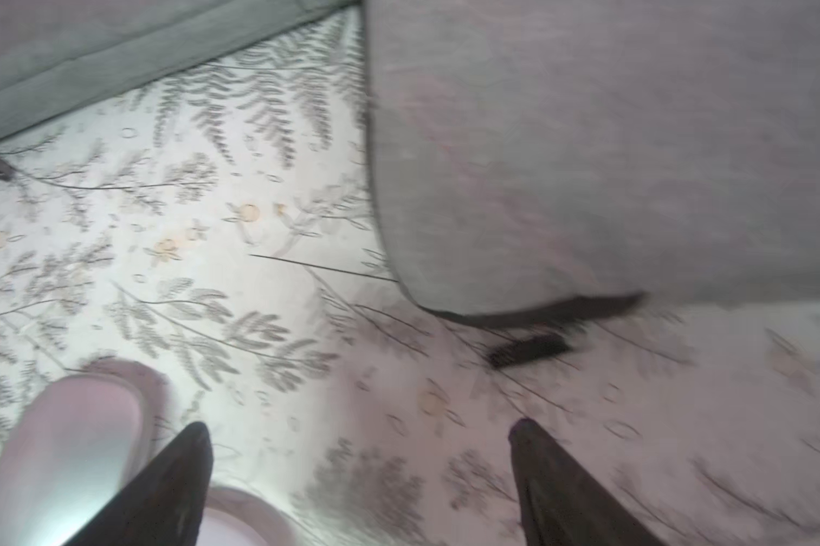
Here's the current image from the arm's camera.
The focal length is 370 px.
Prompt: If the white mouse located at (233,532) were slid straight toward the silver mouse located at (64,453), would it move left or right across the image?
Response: left

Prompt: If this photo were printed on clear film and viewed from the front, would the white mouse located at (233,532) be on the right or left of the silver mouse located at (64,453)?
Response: right

